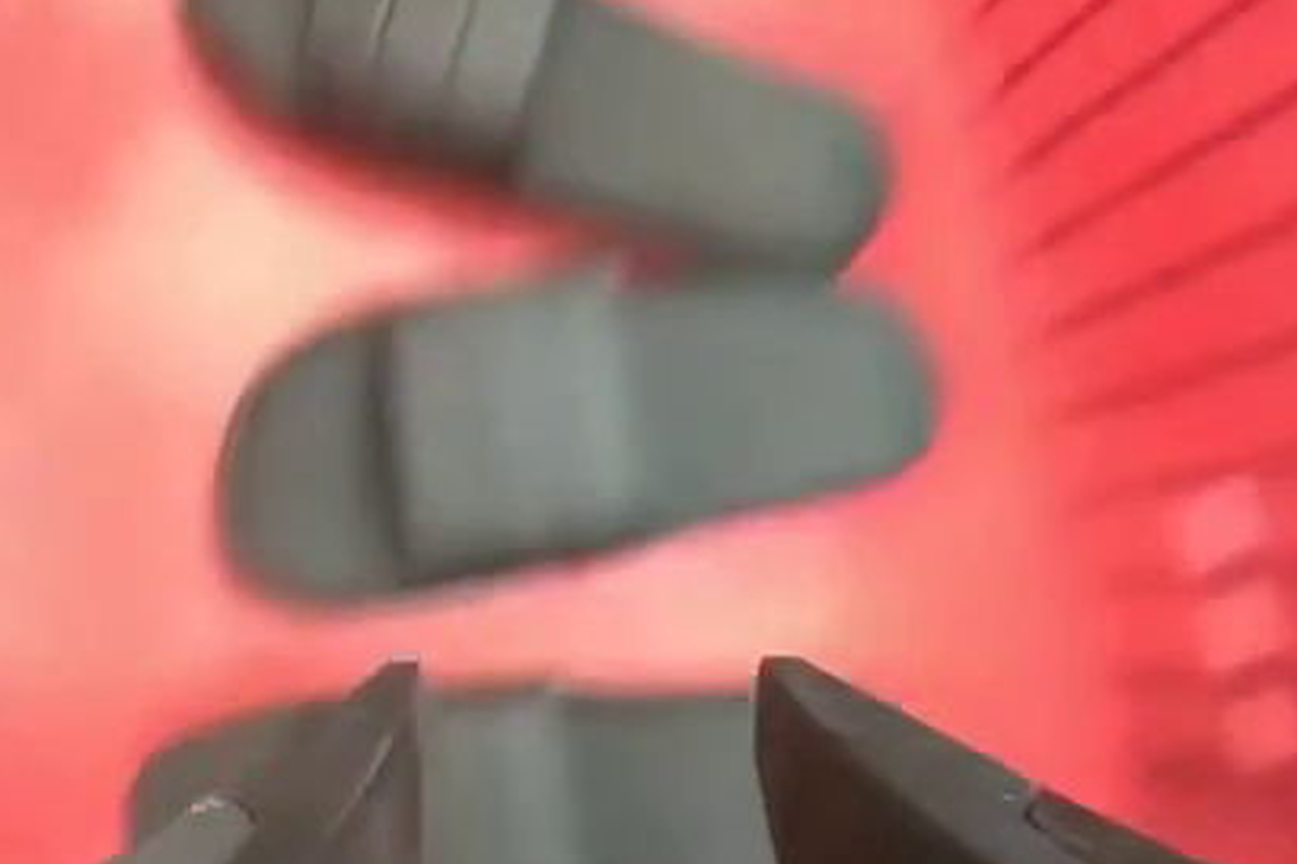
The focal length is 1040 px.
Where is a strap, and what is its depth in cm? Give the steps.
Location: (434, 4)
Edges: (315, 4), (539, 54)
Size in pixels = √((539 - 315)² + (54 - 4)²) = 230 px
Physical size ≈ 6.9 cm
Depth = focal length × physical size / size in pixels = 1040 × 6.9 / 230 = 31.2 cm
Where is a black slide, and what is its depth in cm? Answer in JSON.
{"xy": [498, 432], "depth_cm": 28.6}
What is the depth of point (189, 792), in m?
0.285
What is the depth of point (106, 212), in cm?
32.9
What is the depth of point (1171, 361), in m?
0.334
